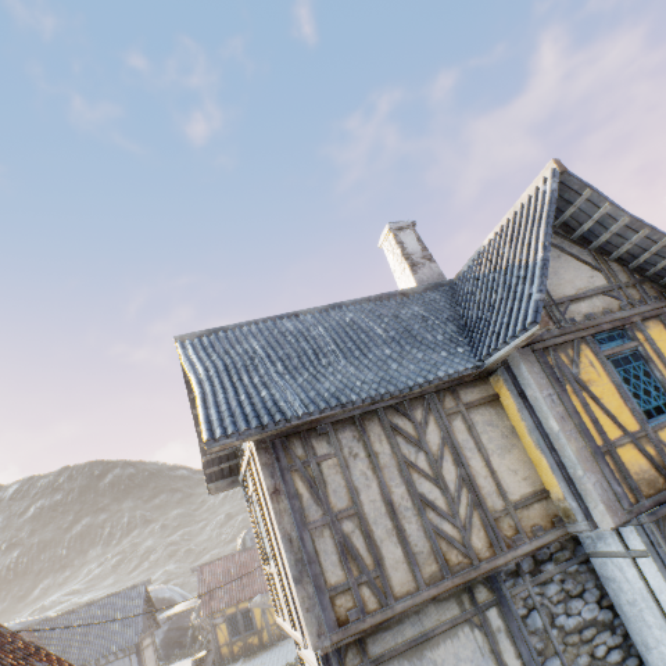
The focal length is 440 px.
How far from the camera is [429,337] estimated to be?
942 cm

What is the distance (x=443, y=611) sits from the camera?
7.02m

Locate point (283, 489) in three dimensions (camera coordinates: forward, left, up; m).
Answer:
(6.76, 0.77, -2.41)

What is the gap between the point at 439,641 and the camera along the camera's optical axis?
22.3ft

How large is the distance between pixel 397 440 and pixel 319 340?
288 centimetres

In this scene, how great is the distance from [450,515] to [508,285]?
166 inches

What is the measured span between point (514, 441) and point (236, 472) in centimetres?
640

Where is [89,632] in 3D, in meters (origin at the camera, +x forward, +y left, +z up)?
(26.92, 15.20, -18.68)

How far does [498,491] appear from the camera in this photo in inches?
296

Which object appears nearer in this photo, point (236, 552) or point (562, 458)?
point (562, 458)

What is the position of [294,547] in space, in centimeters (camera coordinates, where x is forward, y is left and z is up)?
(644, 57, -315)

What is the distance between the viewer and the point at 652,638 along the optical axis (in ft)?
23.4

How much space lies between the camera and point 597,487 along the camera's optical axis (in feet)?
22.9

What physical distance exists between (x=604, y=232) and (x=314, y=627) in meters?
8.82

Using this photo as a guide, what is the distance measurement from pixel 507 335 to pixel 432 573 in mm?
3885

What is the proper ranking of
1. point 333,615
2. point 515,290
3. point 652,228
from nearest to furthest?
point 333,615, point 515,290, point 652,228

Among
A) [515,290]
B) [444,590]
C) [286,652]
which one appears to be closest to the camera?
[444,590]

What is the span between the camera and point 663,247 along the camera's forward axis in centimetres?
881

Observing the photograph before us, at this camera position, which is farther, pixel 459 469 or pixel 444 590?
pixel 459 469

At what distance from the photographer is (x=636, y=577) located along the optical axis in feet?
23.6

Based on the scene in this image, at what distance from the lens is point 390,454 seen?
7.38 metres

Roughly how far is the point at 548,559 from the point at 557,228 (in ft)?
21.0
